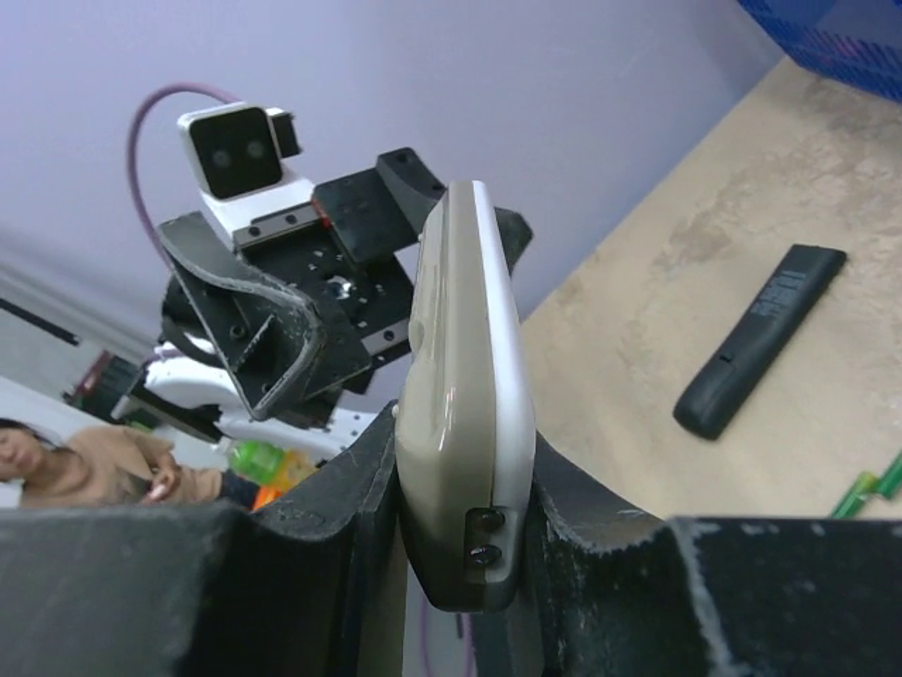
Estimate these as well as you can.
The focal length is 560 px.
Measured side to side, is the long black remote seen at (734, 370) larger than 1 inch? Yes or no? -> yes
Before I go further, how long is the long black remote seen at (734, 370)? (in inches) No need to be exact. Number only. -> 7
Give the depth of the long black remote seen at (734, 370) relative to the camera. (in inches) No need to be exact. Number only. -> 17
